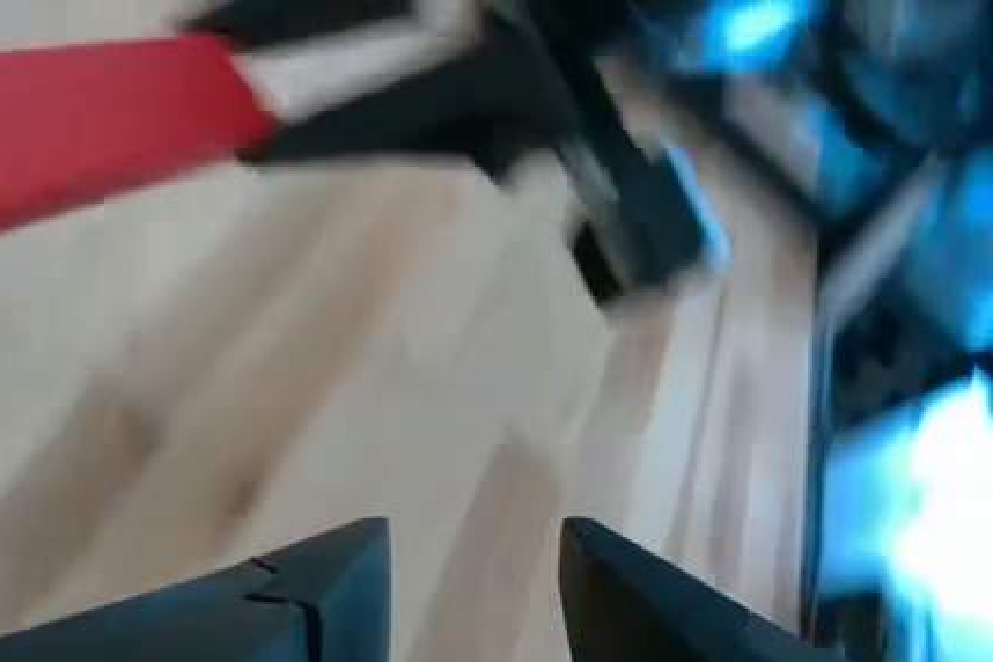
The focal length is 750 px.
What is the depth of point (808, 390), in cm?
57.8
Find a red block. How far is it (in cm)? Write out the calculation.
Position in the image: (26, 130)
Opposite edges: (59, 48), (83, 204)
Apparent size = sqrt((83 - 59)^2 + (204 - 48)^2) = 158 px
Real size ≈ 3.1 cm
Distance from the camera = focal length * real size / apparent size = 750 * 3.1 / 158 = 14.7 cm
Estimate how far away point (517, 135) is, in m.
0.202
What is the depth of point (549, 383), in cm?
43.0
